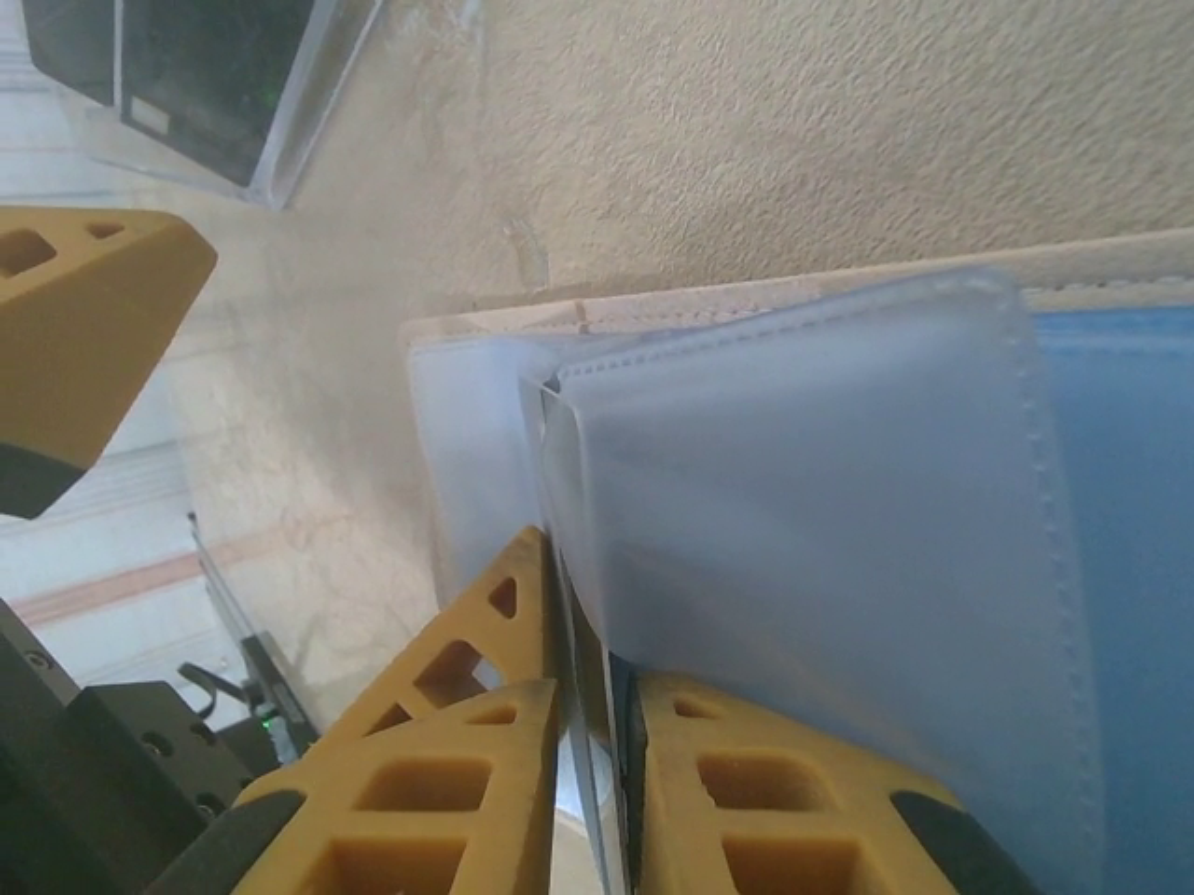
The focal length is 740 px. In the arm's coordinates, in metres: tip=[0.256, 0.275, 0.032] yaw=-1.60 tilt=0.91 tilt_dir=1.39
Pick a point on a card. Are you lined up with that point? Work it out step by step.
Card: at (560, 483)
Where the gripper would land if lowered vertically: (608, 702)
Gap right in the picture: about -0.018 m
Gap up in the picture: about 0.023 m
Picture right, in the arm's axes = (cos(yaw), sin(yaw)) = (cos(-1.60), sin(-1.60)) = (-0.029, -1.000)
Picture up, in the arm's axes = (-sin(yaw), cos(yaw)) = (1.000, -0.029)
Move = gap right * picture right + gap up * picture up = -0.018 * (-0.029, -1.000) + 0.023 * (1.000, -0.029) = (0.024, 0.017) m
Goal = tip + move = (0.256, 0.275) + (0.024, 0.017) = (0.280, 0.292) m
Distance to move = sqrt(0.024^2 + 0.017^2) = 0.029 m
Lined up (within 0.02 m)? 0.029 >= 0.02, so no
